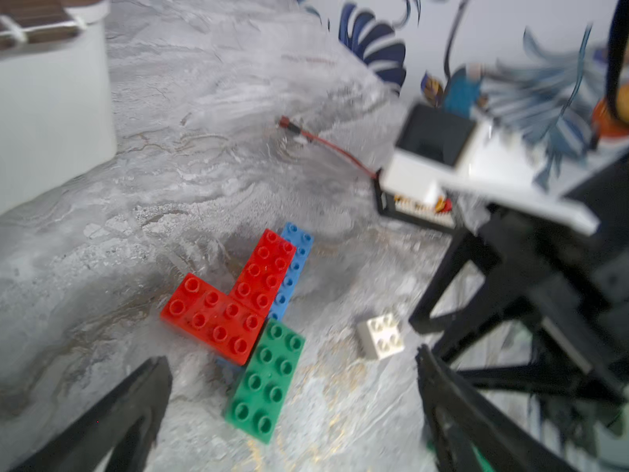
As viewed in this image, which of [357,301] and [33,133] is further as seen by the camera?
[357,301]

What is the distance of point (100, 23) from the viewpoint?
5.23 inches

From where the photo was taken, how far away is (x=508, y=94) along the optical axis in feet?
1.655

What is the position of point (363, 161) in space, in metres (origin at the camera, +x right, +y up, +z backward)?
(0.070, 0.104, -0.389)

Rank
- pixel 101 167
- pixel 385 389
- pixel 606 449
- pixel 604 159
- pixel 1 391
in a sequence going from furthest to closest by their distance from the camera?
pixel 604 159 > pixel 606 449 > pixel 385 389 > pixel 101 167 > pixel 1 391

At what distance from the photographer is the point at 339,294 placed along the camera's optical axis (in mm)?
275

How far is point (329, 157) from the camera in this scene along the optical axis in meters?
0.359

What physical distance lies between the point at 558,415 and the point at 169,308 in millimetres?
433

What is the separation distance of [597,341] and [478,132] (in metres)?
0.107

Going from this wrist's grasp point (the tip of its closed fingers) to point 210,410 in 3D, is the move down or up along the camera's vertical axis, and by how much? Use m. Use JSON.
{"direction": "down", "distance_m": 0.068}

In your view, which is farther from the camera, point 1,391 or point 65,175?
point 65,175

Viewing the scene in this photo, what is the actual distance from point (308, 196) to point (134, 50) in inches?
10.21

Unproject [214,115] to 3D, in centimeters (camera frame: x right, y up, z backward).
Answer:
(-11.9, 13.3, -29.7)

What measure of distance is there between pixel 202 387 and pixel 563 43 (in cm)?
65.6

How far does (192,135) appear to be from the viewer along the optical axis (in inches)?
10.73

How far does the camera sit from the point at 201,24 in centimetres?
35.8

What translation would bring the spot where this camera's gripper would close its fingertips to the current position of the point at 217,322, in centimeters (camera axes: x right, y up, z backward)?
(-5.8, -0.8, -7.8)

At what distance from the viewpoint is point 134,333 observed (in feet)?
0.594

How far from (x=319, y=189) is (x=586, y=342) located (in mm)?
245

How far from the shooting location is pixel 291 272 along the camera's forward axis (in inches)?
9.14

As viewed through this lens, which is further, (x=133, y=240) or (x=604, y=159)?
(x=604, y=159)

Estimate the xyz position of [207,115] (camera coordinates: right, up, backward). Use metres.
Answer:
(-0.126, 0.133, -0.294)

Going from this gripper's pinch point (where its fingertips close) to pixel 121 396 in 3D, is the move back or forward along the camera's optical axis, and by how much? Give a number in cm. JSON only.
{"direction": "back", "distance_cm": 2.7}

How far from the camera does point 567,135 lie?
0.499 meters

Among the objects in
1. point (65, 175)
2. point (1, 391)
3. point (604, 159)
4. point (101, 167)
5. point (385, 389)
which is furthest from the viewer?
point (604, 159)

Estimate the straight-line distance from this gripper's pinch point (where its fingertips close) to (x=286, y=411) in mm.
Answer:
139

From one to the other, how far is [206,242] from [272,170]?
116mm
